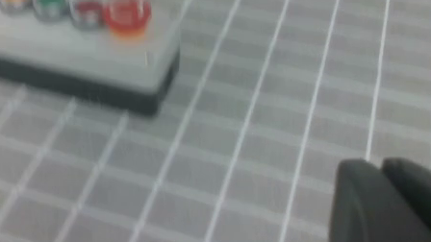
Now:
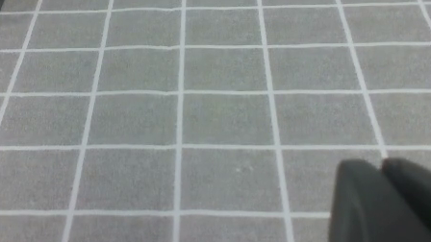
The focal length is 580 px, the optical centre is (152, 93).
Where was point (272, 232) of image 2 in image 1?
out of view
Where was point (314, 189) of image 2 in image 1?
out of view
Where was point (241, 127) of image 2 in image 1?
out of view
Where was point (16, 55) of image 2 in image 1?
[169, 149]
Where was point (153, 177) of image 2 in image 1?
out of view
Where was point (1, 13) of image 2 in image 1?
[162, 108]
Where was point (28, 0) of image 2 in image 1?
[183, 100]
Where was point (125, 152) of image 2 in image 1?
out of view
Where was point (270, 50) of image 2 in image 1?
hidden
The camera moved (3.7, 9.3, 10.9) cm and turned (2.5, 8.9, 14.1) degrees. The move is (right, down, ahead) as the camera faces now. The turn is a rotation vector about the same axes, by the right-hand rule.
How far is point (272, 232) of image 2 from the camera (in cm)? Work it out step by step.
In image 1: out of view, so can't triangulate
Estimated depth ≈ 24.8 cm
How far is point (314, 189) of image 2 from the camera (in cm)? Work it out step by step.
In image 1: out of view, so can't triangulate
Estimated depth ≈ 26.3 cm
